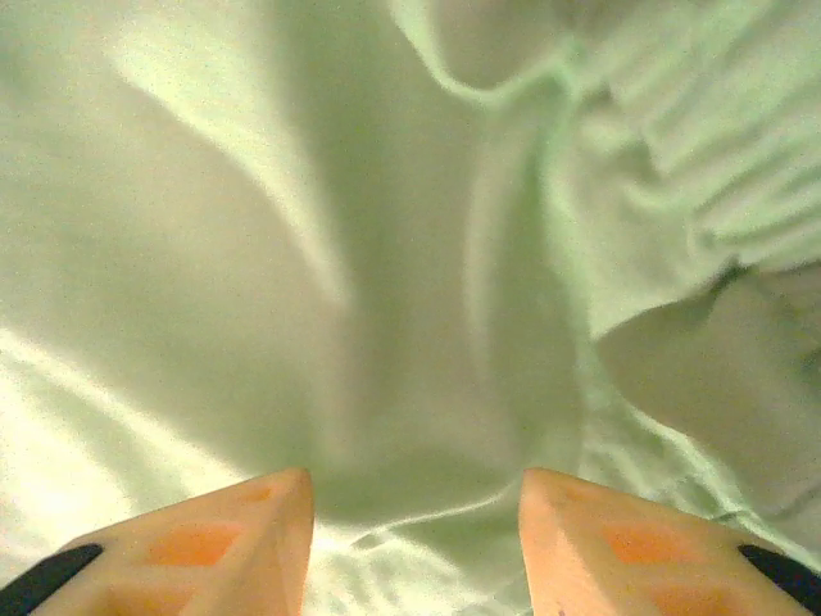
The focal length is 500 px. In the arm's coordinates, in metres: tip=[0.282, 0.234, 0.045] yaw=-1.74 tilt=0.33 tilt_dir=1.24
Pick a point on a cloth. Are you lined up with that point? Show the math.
Cloth: at (343, 240)
Going straight down, the gripper lands at: (451, 418)
Gap right in the image: about -0.023 m
Gap up in the image: about 0.041 m
Image right, in the arm's axes = (cos(yaw), sin(yaw)) = (cos(-1.74), sin(-1.74)) = (-0.168, -0.986)
Image up, in the arm's axes = (-sin(yaw), cos(yaw)) = (0.986, -0.168)
Move = gap right * image right + gap up * image up = -0.023 * (-0.168, -0.986) + 0.041 * (0.986, -0.168) = (0.044, 0.016) m
Target = tip + move = (0.282, 0.234) + (0.044, 0.016) = (0.326, 0.250) m
Length of the move = sqrt(0.044^2 + 0.016^2) = 0.047 m
Lined up (within 0.02 m)? 0.047 >= 0.02, so no
